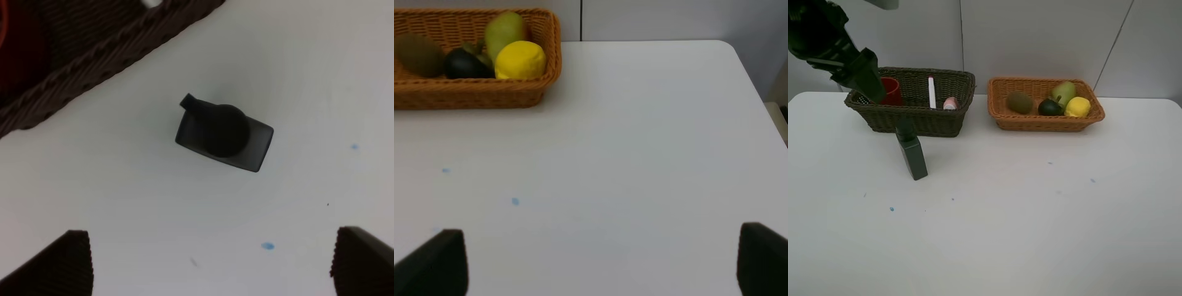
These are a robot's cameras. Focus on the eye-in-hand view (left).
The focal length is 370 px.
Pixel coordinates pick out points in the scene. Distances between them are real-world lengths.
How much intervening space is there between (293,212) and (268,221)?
0.023m

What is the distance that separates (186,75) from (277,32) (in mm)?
89

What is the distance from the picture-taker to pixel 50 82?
9.75 inches

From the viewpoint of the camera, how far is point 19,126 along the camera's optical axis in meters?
0.250

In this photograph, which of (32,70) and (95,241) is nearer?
(32,70)

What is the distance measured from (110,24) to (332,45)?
0.194 metres

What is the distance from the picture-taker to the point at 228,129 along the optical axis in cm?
20.4

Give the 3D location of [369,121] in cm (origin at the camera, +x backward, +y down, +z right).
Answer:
(-32.9, -2.6, 14.8)

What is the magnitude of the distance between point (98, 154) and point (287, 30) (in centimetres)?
20.3

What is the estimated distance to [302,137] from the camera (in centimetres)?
33.2

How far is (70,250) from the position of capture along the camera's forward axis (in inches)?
4.11

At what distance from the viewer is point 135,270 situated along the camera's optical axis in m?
0.345

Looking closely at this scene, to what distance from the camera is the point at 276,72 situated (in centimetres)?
33.3

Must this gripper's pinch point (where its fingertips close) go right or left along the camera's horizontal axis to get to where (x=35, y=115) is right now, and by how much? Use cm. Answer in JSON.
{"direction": "left", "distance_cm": 11.2}

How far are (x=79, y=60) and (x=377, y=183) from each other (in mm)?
264

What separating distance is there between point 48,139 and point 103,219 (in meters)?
0.089

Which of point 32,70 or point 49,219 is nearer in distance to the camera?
point 32,70

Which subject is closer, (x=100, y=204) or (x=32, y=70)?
(x=32, y=70)

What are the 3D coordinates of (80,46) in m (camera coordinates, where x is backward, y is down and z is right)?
(-0.324, -0.090, -0.103)

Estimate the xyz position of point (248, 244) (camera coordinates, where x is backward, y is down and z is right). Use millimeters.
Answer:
(-338, 84, 43)

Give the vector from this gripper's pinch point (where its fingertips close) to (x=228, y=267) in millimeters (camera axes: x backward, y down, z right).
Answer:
(-216, 75, 22)

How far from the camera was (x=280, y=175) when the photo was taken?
0.334 meters

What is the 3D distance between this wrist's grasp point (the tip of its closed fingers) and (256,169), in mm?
121

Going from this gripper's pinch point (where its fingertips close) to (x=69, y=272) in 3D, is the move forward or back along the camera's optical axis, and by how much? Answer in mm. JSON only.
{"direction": "back", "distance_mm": 20}

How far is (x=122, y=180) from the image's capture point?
0.344 m
